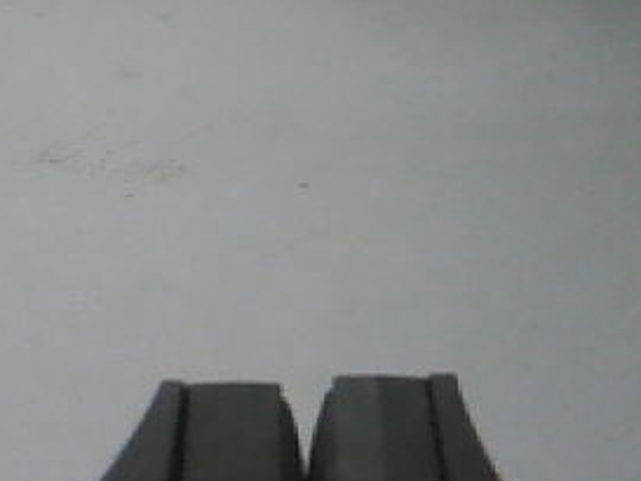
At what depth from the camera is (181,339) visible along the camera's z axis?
1704 mm

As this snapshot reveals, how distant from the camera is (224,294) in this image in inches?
71.22

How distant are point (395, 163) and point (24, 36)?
3.914 feet

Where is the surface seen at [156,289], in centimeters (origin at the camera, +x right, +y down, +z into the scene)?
(-25.9, 7.7, 182.7)

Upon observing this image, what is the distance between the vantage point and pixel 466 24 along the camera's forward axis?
2.927m

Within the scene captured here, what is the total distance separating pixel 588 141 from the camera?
2295 mm

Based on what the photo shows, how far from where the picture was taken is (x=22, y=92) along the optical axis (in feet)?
8.467

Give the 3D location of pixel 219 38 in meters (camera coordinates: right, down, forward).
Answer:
(-0.254, -0.505, 2.867)

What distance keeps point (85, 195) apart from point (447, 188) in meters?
0.663

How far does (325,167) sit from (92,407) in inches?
31.45

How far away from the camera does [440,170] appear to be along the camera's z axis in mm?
2184

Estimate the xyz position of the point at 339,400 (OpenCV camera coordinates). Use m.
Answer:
(0.002, 0.020, 0.146)

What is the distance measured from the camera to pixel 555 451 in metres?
1.471

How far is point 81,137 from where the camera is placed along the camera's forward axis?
2.348 metres

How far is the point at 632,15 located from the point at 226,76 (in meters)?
1.095

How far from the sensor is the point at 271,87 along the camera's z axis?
2568 mm

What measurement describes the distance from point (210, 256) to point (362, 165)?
1.414 feet

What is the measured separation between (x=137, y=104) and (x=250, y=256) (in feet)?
2.377
